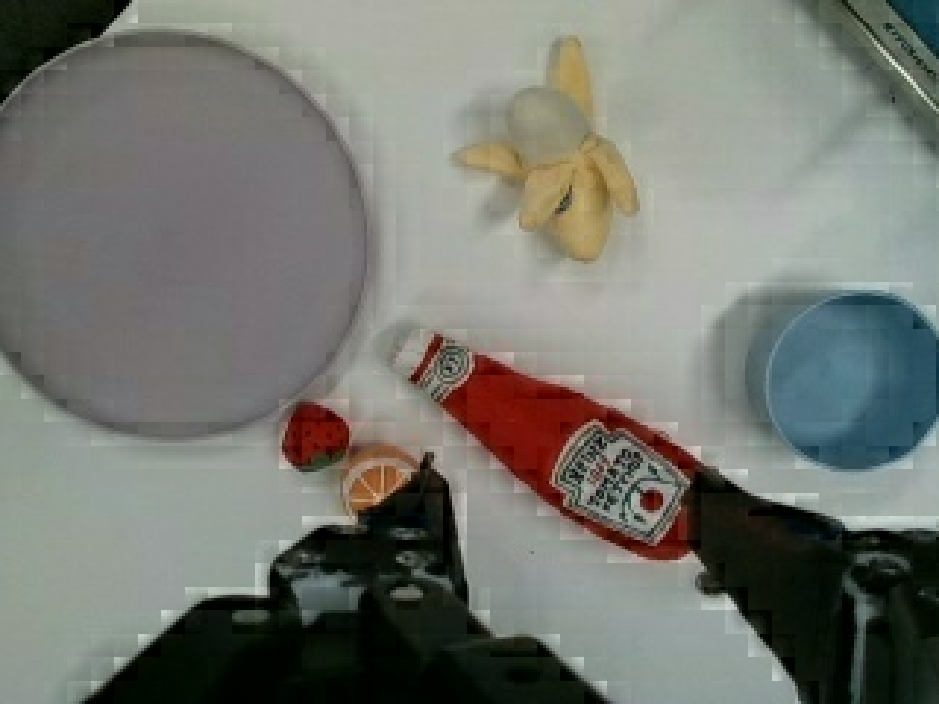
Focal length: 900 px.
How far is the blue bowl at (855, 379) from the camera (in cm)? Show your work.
Physical size ≈ 10.7 cm
Edges: (855, 291), (855, 467)
Apparent size = 467 - 291 = 176 px
Distance = focal length · physical size / apparent size = 900 · 10.7 / 176 = 54.7 cm
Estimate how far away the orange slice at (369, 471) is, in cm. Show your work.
Physical size ≈ 4.7 cm
Edges: (340, 491), (404, 449)
Apparent size = √((404 - 340)² + (491 - 449)²) = 77 px
Distance = focal length · physical size / apparent size = 900 · 4.7 / 77 = 54.9 cm
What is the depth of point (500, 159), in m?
0.570
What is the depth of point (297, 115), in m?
0.566
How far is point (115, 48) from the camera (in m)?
0.536
